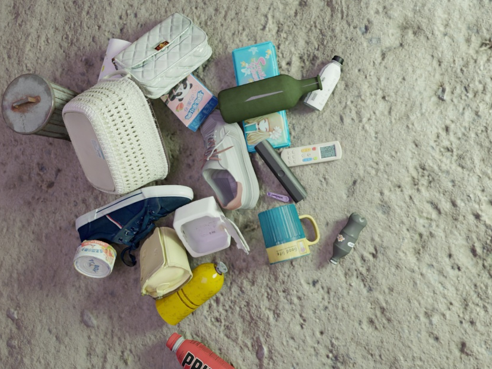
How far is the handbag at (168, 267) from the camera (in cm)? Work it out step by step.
Endpoints: (160, 226), (160, 298)
Physical size ≈ 15.1 cm
Size in pixels = 298 − 226 = 72 px
Focal length ≈ 540 px
Distance = focal length × physical size / size in pixels = 540 × 15.1 / 72 = 113.2 cm
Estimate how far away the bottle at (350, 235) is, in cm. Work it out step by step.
Endpoints: (360, 214), (332, 263)
Physical size ≈ 11.1 cm
Size in pixels = √((360 − 332)² + (263 − 214)²) = 56 px
Distance = focal length × physical size / size in pixels = 540 × 11.1 / 56 = 107.0 cm
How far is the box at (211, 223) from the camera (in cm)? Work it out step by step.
Endpoints: (175, 211), (248, 253)
Physical size ≈ 17.3 cm
Size in pixels = √((248 − 175)² + (253 − 211)²) = 84 px
Distance = focal length × physical size / size in pixels = 540 × 17.3 / 84 = 111.2 cm
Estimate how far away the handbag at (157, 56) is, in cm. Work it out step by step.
Endpoints: (134, 80), (199, 27)
Physical size ≈ 18.2 cm
Size in pixels = √((199 − 134)² + (80 − 27)²) = 84 px
Distance = focal length × physical size / size in pixels = 540 × 18.2 / 84 = 117.0 cm
